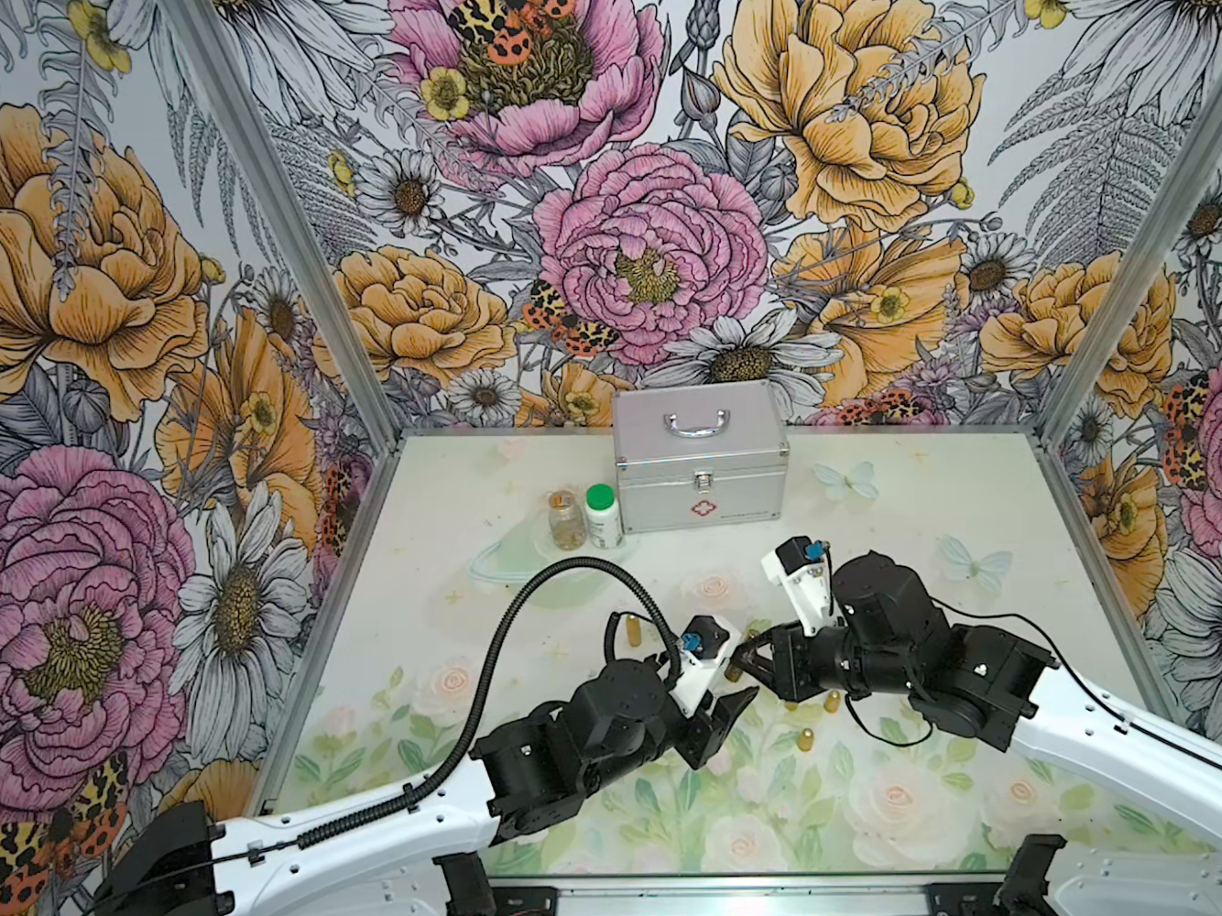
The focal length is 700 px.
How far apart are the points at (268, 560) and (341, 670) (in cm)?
17.8
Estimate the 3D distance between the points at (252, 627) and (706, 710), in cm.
62.2
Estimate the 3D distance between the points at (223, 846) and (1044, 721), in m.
0.553
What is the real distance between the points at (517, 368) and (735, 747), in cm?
70.3
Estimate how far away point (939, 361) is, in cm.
117.0
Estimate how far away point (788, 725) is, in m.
0.902
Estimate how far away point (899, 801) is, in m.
0.840
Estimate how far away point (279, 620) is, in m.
0.958
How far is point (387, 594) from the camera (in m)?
1.034
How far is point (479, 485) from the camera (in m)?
1.163
